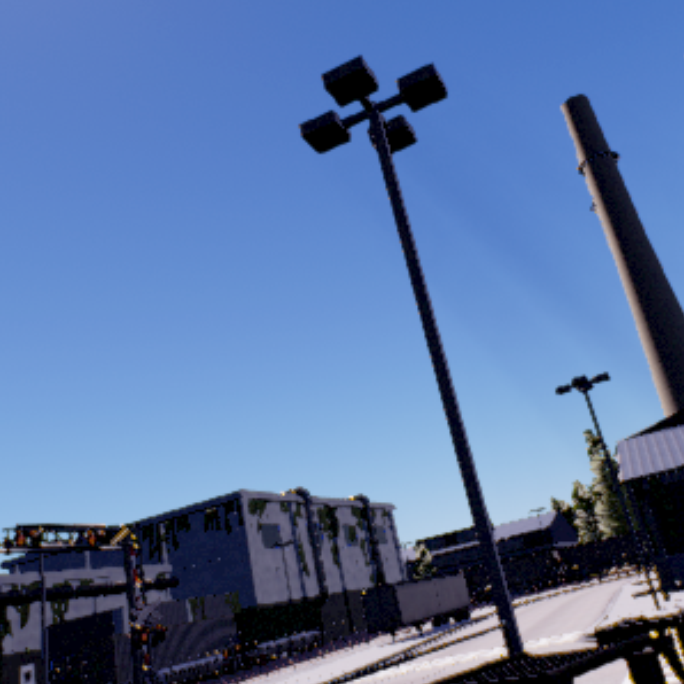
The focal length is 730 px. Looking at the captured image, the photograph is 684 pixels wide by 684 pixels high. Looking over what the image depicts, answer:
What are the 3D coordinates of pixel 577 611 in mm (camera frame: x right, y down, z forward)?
(14179, 15893, 44590)

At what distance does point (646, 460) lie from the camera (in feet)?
119

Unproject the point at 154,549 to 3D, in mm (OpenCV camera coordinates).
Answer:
(-19136, 20988, 77570)

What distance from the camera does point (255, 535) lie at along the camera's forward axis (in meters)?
75.2

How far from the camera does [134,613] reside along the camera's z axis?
36422mm

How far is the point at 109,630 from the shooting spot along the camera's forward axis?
5827 centimetres

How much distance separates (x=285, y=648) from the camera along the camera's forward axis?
193 ft

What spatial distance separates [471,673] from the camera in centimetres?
394

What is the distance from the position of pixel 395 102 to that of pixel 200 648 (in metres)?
46.2

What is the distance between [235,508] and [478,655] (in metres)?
45.6

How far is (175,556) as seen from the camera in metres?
76.4

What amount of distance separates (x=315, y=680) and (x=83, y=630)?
31974 mm

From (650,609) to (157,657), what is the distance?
29.6 metres

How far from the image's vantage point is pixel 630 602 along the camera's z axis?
125ft

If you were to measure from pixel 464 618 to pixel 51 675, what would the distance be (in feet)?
109

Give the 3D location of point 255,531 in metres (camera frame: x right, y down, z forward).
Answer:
(-8.52, 18.68, 75.50)

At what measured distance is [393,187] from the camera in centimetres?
1138
